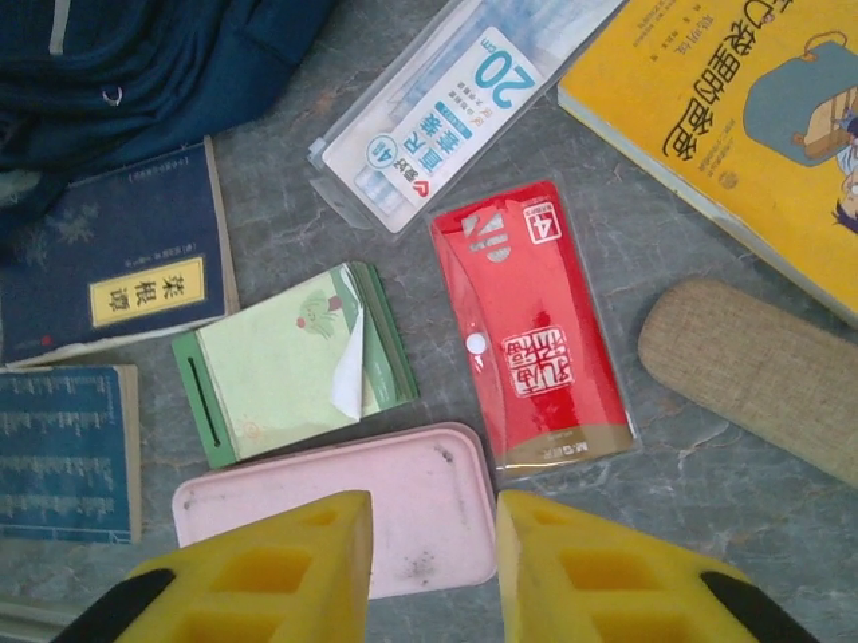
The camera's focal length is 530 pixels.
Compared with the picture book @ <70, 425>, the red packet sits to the right in the photo.
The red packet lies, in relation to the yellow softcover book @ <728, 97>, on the left side of it in the image.
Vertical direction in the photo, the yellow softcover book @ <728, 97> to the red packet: down.
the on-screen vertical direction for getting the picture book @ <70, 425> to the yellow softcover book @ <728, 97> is up
